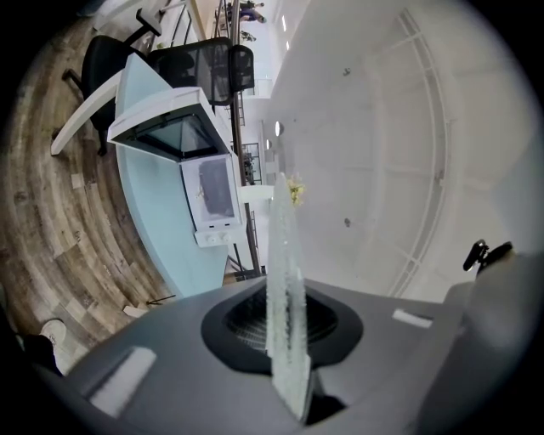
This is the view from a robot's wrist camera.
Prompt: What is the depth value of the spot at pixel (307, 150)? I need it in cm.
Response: 414.8 centimeters.

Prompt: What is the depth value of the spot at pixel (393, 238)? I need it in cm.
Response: 205.7 centimeters.

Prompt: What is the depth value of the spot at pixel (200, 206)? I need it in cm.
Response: 55.8 centimeters.

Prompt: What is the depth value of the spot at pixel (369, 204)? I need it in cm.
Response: 255.8 centimeters.

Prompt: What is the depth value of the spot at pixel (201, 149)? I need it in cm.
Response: 40.6 centimeters.

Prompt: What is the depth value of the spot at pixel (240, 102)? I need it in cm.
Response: 406.4 centimeters.

